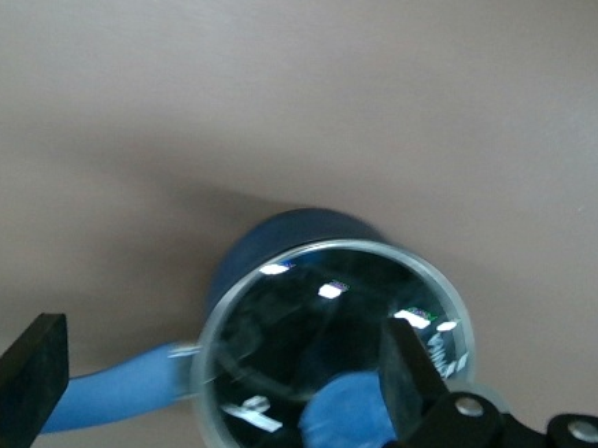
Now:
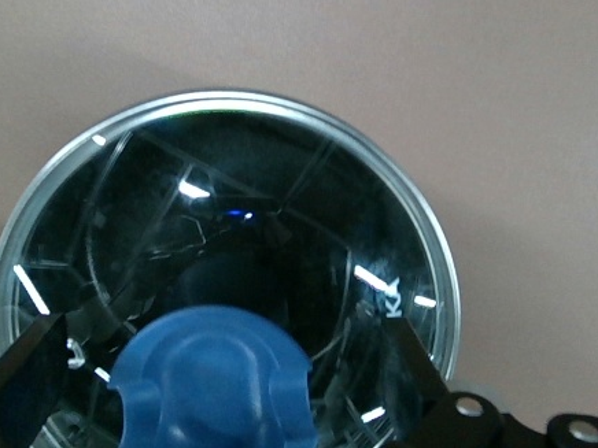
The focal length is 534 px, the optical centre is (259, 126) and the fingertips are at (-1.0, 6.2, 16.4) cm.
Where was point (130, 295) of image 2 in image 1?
[277, 362]
